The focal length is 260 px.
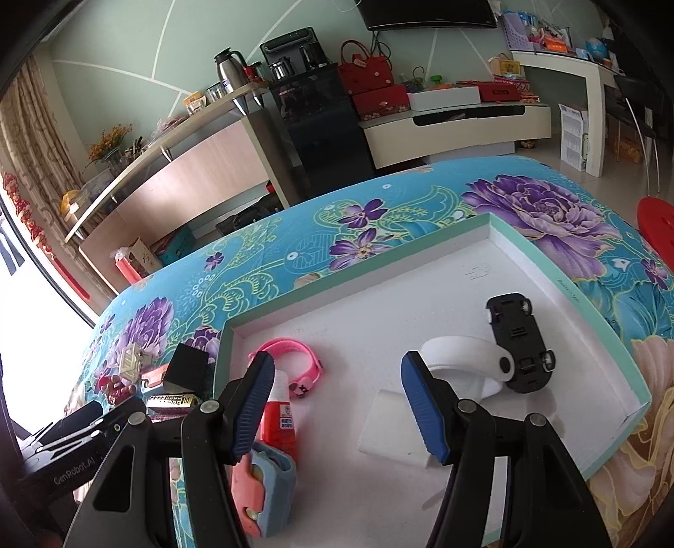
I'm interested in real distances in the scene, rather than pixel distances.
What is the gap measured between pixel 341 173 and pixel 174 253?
3.819 ft

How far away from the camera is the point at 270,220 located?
415 mm

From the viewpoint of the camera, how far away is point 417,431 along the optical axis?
0.121 meters

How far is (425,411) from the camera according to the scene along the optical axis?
0.078 meters

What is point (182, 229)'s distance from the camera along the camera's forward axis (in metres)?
1.567

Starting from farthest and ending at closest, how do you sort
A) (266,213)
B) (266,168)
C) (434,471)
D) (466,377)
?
(266,213)
(266,168)
(466,377)
(434,471)

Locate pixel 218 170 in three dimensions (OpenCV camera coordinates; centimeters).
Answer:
(-66.3, -67.8, 124.0)

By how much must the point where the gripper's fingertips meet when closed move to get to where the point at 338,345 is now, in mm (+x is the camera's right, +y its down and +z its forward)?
(1, 10, 84)

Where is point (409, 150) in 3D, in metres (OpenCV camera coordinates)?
(0.378, -0.715, 1.146)

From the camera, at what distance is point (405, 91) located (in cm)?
105.5

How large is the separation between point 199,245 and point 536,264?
183.8cm

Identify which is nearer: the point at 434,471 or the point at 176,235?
the point at 434,471

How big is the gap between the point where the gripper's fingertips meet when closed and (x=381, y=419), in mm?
45

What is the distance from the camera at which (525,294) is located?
17.6cm

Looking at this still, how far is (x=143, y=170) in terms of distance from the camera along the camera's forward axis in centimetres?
128.0

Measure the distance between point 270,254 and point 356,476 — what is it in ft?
0.939

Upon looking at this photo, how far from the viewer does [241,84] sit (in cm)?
84.1

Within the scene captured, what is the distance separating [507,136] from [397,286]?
156.3 cm

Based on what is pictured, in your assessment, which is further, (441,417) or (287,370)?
(287,370)

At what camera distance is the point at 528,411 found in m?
0.119

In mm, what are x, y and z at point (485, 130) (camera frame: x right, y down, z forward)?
(836, -888, 1055)

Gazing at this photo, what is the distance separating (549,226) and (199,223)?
6.256ft

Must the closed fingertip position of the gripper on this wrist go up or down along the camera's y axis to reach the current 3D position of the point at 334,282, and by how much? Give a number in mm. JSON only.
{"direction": "up", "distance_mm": 43}

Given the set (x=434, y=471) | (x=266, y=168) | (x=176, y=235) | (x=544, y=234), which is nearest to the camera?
(x=434, y=471)

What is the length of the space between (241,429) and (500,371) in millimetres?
127

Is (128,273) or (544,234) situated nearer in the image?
(544,234)

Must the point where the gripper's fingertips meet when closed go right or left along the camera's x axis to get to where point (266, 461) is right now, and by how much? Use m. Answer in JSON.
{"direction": "left", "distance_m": 0.040}
